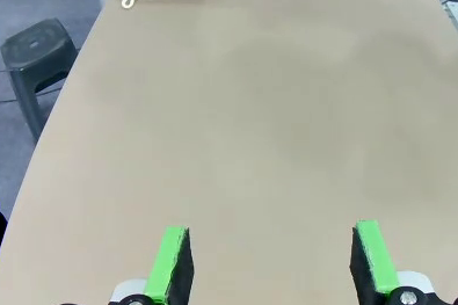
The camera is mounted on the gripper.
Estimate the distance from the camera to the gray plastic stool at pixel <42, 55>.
Approx. 133.6 centimeters

